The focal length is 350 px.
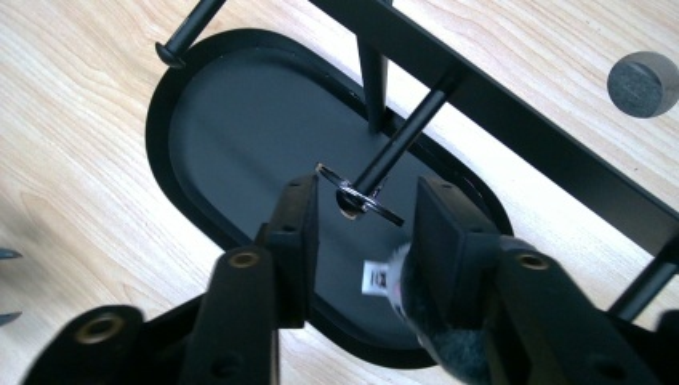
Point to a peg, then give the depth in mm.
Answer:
(405,140), 91 mm

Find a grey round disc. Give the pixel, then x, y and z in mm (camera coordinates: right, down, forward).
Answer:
[644,85], at (227, -79, 257)

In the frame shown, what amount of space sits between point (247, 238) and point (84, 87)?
19.9 centimetres

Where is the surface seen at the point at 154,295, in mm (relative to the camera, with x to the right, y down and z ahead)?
(-153, 86, 287)

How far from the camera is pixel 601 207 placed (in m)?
0.09

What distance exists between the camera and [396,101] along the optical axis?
27.8 cm

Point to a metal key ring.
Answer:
(357, 196)

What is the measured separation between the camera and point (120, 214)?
0.29 metres

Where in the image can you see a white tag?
(377, 279)

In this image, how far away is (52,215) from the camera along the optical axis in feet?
0.99

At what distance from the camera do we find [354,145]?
274mm

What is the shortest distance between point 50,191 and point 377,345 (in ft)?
1.01

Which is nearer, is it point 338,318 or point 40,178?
point 338,318

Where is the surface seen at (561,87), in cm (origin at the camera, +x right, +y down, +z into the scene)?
(16.9, -8.0, 26.3)

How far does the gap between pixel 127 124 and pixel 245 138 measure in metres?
0.11

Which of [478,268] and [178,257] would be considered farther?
[178,257]

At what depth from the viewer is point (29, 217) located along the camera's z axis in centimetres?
30.3

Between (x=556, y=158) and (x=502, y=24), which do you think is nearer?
(x=556, y=158)

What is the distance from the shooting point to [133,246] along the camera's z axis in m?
0.29

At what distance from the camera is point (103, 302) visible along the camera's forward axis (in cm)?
29.2

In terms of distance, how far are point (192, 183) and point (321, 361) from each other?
0.577 feet
